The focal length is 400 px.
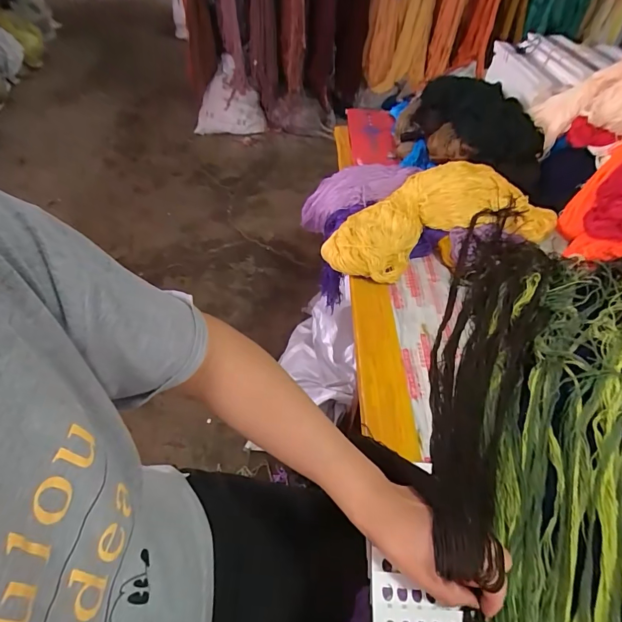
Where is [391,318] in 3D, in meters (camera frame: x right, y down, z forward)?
(0.124, 0.011, 0.613)

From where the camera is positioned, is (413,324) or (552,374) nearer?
(552,374)

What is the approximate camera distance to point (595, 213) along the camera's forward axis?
2.106ft

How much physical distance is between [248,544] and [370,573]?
0.249 metres

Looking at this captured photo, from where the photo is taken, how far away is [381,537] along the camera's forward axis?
0.344m

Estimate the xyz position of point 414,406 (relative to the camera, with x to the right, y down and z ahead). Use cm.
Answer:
(13.5, 12.4, 51.9)

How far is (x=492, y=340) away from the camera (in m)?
0.583

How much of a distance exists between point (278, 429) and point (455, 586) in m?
0.198

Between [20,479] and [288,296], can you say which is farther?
[288,296]

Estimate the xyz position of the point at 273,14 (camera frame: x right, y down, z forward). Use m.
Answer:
(-0.203, -1.631, 2.181)

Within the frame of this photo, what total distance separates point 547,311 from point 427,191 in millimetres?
298

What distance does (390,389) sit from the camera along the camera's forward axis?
1.741 feet

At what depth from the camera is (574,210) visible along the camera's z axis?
708 mm

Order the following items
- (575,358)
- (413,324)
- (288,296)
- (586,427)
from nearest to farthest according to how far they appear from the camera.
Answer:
(586,427) < (575,358) < (413,324) < (288,296)

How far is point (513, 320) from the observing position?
58.4 cm

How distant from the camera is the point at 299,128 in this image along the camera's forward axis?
2.377m

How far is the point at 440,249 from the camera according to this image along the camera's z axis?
712 millimetres

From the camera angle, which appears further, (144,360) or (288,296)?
(288,296)

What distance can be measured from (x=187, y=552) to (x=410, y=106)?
1050 millimetres

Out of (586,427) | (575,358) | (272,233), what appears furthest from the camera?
(272,233)

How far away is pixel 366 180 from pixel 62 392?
2.133ft

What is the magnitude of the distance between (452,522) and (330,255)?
0.452 meters

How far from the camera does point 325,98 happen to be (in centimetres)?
238.4
